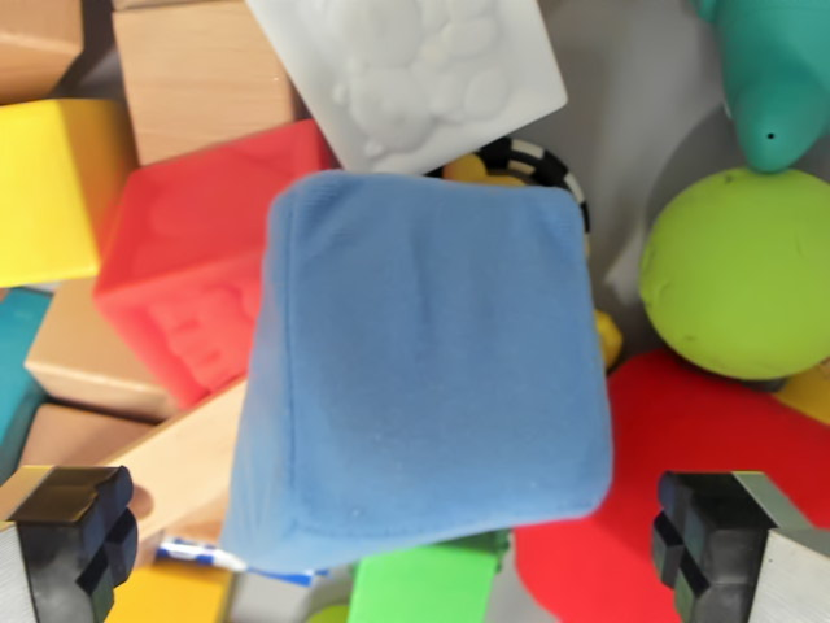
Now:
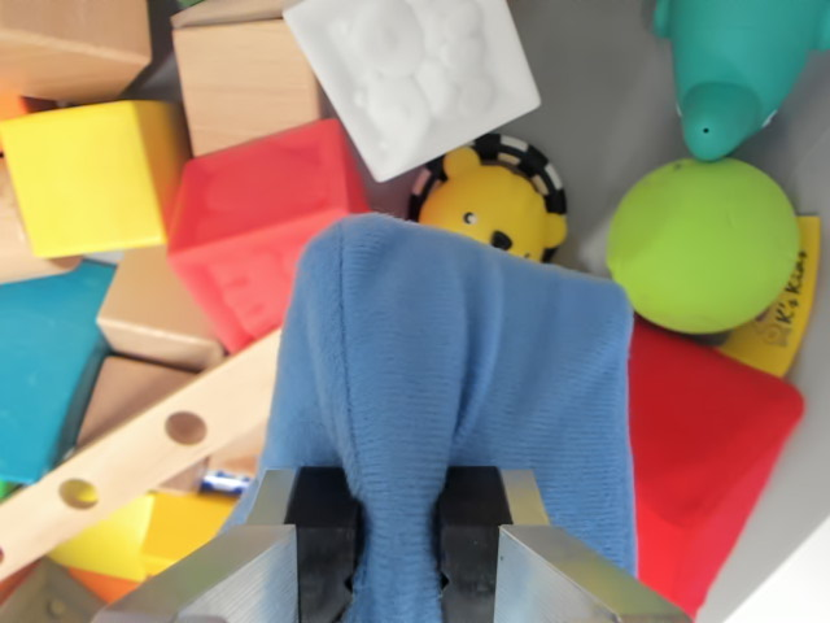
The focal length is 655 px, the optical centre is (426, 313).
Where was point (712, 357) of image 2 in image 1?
[771, 405]
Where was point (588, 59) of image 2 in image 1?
[615, 49]
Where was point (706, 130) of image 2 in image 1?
[770, 136]
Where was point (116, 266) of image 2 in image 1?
[51, 296]
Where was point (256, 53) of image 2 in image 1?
[214, 41]
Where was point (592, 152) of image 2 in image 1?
[618, 160]
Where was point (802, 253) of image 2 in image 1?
out of view
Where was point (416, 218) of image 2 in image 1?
hidden
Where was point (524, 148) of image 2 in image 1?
[539, 155]
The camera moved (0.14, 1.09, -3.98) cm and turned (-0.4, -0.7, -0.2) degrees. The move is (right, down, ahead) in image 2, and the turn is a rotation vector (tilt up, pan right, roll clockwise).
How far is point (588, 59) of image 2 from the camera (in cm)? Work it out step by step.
Match in image 1: (615, 49)
Lens distortion: small
With the camera's turn undone = (615, 49) rotated by (0.4, 0.7, 0.2) degrees = (625, 43)
Disparity in x = 625 − 588 = 37 px
Pixels from centre = 625 − 426 = 199 px
Depth = (focal length × move right − pixels from centre × move ahead) / disparity = (655 × 0.14 − 199 × (-3.98)) / 37 = (91.7 − (-792.02)) / 37 = 883.72 / 37 = 23.9 cm
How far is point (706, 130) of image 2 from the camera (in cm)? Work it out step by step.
Match in image 1: (770, 136)
Lens distortion: small
With the camera's turn undone = (770, 136) rotated by (0.4, 0.7, 0.2) degrees = (782, 131)
Disparity in x = 782 − 706 = 76 px
Pixels from centre = 782 − 426 = 356 px
Depth = (focal length × move right − pixels from centre × move ahead) / disparity = (655 × 0.14 − 356 × (-3.98)) / 76 = (91.7 − (-1416.88)) / 76 = 1508.58 / 76 = 19.8 cm
